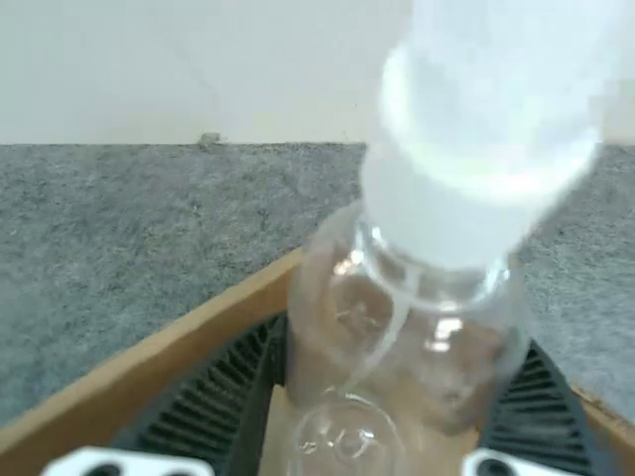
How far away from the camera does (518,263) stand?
0.198 meters

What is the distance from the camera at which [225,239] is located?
0.204 metres

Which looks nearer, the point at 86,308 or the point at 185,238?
the point at 86,308

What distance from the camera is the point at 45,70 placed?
8.87 inches

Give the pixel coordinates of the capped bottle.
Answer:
(411,297)

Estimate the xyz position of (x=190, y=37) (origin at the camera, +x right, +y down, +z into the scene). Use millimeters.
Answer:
(-67, -99, 220)

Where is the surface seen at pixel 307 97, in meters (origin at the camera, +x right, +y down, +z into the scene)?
(-0.012, -0.077, 0.246)

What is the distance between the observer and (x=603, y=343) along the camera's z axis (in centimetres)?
17.3

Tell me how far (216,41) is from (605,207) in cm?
21.6

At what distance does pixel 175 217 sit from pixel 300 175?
6.9 cm

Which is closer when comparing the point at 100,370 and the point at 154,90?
the point at 100,370

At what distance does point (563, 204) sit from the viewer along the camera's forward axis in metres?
0.234

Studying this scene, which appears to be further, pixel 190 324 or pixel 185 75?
pixel 185 75

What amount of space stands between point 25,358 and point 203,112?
148 mm

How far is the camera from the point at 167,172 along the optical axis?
0.781 feet

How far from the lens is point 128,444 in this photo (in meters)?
0.077

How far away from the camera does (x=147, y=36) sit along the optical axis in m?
0.218
